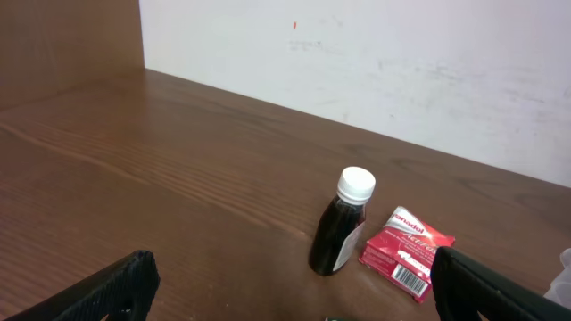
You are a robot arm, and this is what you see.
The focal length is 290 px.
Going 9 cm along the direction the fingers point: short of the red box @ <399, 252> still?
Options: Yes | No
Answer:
Yes
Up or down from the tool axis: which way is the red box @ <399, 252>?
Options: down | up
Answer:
down
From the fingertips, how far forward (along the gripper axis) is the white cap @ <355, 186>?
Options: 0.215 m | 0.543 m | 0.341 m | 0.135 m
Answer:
0.135 m
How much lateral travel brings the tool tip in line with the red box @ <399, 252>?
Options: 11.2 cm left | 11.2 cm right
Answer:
11.2 cm right
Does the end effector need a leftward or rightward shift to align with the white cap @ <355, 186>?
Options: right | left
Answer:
right
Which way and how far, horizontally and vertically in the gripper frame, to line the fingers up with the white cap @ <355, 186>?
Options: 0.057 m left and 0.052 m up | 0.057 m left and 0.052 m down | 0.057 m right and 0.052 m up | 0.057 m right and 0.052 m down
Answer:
0.057 m right and 0.052 m down
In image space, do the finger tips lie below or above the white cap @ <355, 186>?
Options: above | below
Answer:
below
